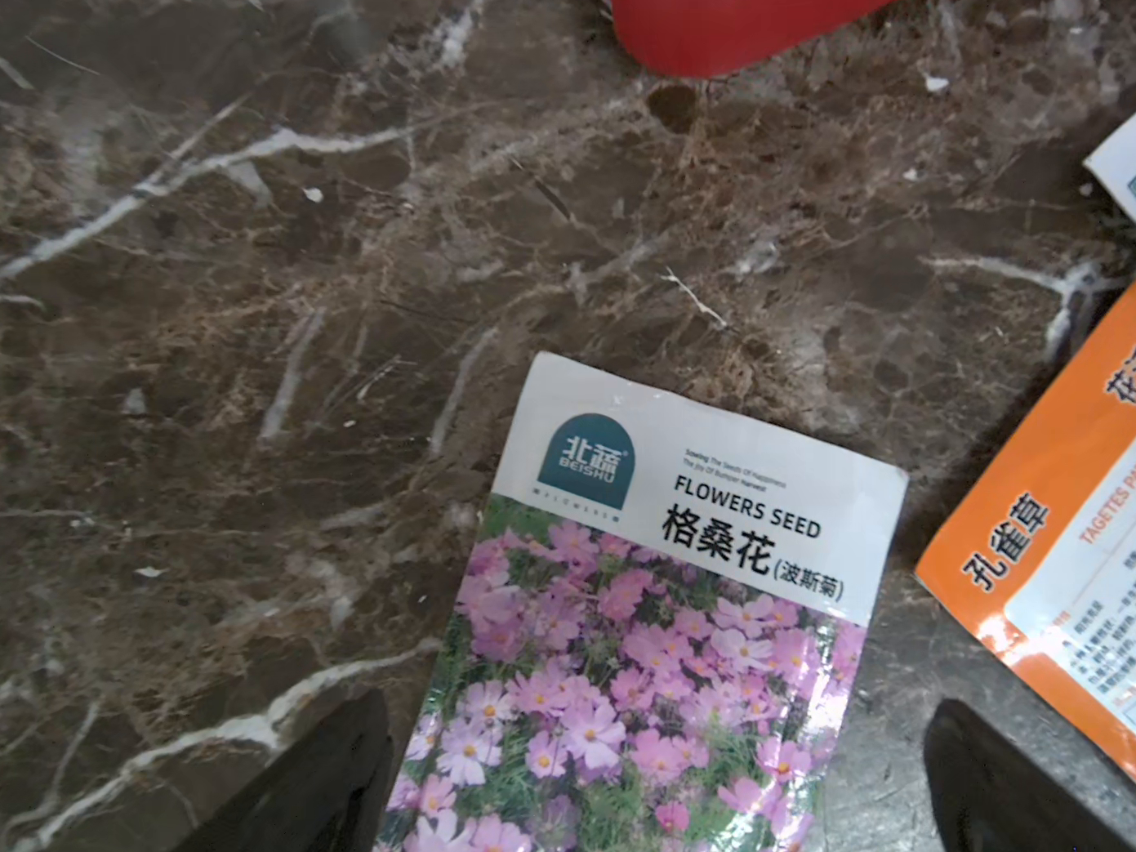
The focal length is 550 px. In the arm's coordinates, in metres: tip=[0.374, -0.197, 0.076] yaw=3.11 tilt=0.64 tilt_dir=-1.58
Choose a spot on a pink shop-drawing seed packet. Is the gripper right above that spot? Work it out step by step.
Pink shop-drawing seed packet: pixel (621, 745)
Spot straight below the gripper: (653, 650)
Gap right in the image ≈ -0.009 m
Gap up in the image ≈ -0.024 m
Image right, in the arm's axes = (cos(yaw), sin(yaw)) = (cos(3.11), sin(3.11)) = (-1.000, 0.032)
Image up, in the arm's axes = (-sin(yaw), cos(yaw)) = (-0.032, -1.000)
Move = gap right · image right + gap up · image up = -0.009 · (-1.000, 0.032) + (-0.024) · (-0.032, -1.000) = (0.010, 0.024) m
Target = tip + move = (0.374, -0.197) + (0.010, 0.024) = (0.384, -0.173) m
Distance to move = √(0.010² + 0.024²) = 0.026 m
Lined up (within 0.02 m)? 0.026 ≥ 0.02, so no
